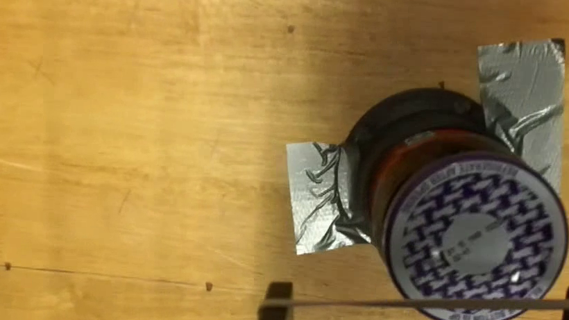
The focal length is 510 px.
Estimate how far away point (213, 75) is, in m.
0.300
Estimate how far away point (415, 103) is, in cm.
29.4
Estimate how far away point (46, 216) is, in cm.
32.7
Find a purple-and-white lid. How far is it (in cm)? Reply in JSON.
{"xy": [474, 243], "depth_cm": 18.2}
